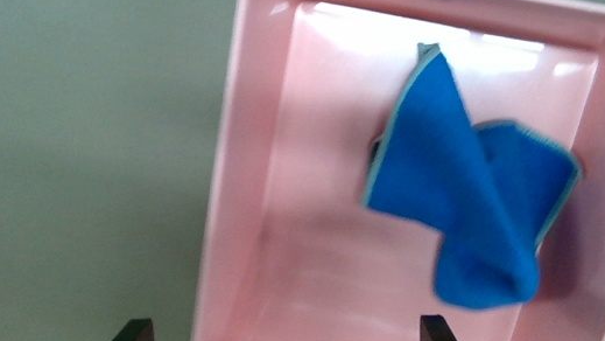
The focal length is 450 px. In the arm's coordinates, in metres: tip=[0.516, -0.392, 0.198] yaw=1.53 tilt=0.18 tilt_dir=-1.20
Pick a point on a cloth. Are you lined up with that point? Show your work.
Cloth: pixel (469, 197)
Going straight down, the gripper lands at: (343, 186)
Offset right in the picture ≈ 0.087 m
Offset up in the picture ≈ 0.009 m, ignoring height (the point only appears below the landing spot because of the viewpoint)
Picture right, in the arm's axes = (cos(yaw), sin(yaw)) = (cos(1.53), sin(1.53)) = (0.041, 0.999)
Picture up, in the arm's axes = (-sin(yaw), cos(yaw)) = (-0.999, 0.041)
Move = offset right × picture right + offset up × picture up = 0.087 × (0.041, 0.999) + 0.009 × (-0.999, 0.041) = (-0.005, 0.087) m
Target = tip + move = (0.516, -0.392) + (-0.005, 0.087) = (0.511, -0.305) m
Distance to move = √((-0.005)² + 0.087²) = 0.087 m
Lined up (within 0.02 m)? 0.087 ≥ 0.02, so no
